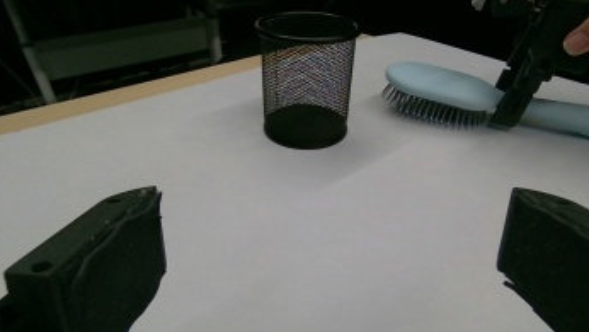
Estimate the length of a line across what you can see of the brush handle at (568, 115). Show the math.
Real size: about 2.9 cm
Edges: (566, 131), (570, 103)
Size in pixels = sqrt((570 - 566)^2 + (131 - 103)^2) = 28 px
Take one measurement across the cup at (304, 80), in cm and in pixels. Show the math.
Real size: about 7.7 cm
Edges: (263, 80), (351, 80)
Size in pixels = 351 - 263 = 88 px
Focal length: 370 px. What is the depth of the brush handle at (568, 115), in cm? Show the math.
Depth = focal length * real size / size in pixels = 370 * 2.9 / 28 = 38.3 cm
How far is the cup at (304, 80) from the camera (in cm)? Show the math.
Depth = focal length * real size / size in pixels = 370 * 7.7 / 88 = 32.4 cm
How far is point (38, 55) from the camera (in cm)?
136.4
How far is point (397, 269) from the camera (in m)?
0.23
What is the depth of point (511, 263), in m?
0.09
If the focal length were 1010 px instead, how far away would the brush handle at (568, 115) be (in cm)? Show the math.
Depth = focal length * real size / size in pixels = 1010 * 2.9 / 28 = 104.6 cm
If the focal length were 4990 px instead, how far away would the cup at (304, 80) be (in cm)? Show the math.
Depth = focal length * real size / size in pixels = 4990 * 7.7 / 88 = 436.6 cm
